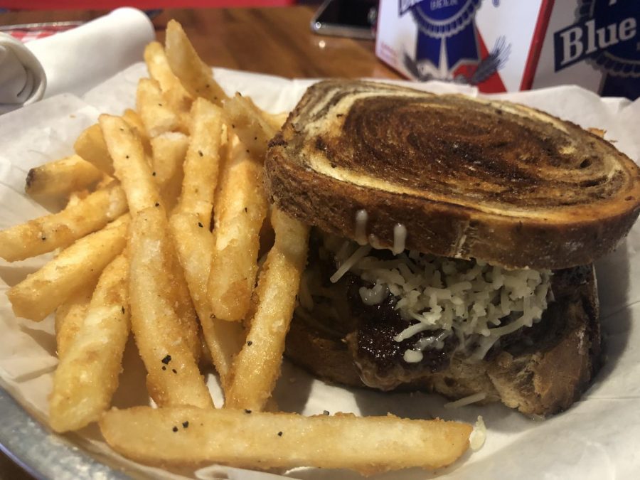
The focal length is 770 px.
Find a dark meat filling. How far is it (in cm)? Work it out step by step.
Location: (384, 345)
Opposite edges: (347, 296), (424, 372)
Size in the image = sqrt((424 - 347)**2 + (372 - 296)**2) = 108 px
Real size ~ 3.2 cm
Depth = focal length * real size / size in the image = 770 * 3.2 / 108 = 22.8 cm
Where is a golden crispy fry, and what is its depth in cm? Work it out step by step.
Location: (281, 438)
Opposite edges: (102, 432), (466, 446)
Size in the image = sqrt((466 - 102)**2 + (446 - 432)**2) = 364 px
Real size ~ 9.3 cm
Depth = focal length * real size / size in the image = 770 * 9.3 / 364 = 19.7 cm
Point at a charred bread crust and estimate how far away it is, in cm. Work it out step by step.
Location: (503, 370)
Opposite edges: (294, 361), (599, 348)
Size in the image = sqrt((599 - 294)**2 + (361 - 348)**2) = 305 px
Real size ~ 9.5 cm
Depth = focal length * real size / size in the image = 770 * 9.5 / 305 = 24.0 cm
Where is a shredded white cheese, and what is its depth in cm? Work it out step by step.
Location: (449, 295)
Opposite edges: (336, 272), (540, 316)
Size in the image = sqrt((540 - 336)**2 + (316 - 272)**2) = 209 px
Real size ~ 6.2 cm
Depth = focal length * real size / size in the image = 770 * 6.2 / 209 = 22.8 cm
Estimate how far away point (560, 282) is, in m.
0.25
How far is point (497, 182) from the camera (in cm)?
23.2
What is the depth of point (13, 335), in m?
0.23
